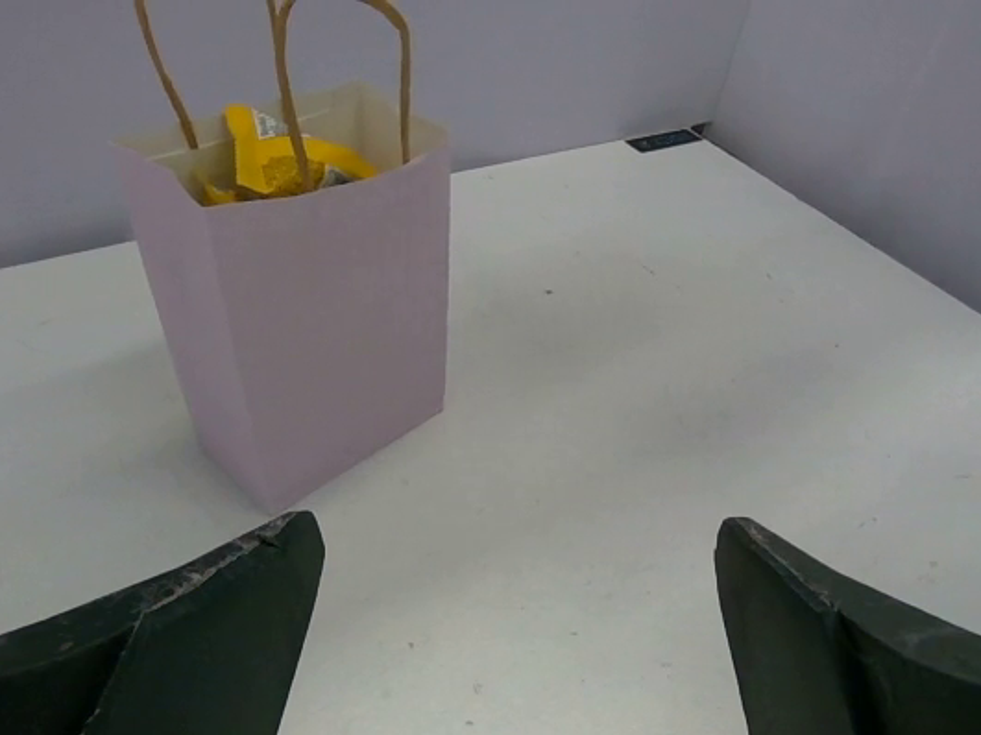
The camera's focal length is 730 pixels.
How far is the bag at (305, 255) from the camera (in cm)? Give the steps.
True size ≈ 15.9 cm
Edge pixels: (141, 255), (448, 255)
Apparent size = 448 - 141 = 307 px
Distance from the camera = focal length × true size / apparent size = 730 × 15.9 / 307 = 37.8 cm
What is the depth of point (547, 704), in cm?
39.8
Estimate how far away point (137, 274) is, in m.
0.592
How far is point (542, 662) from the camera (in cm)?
41.4
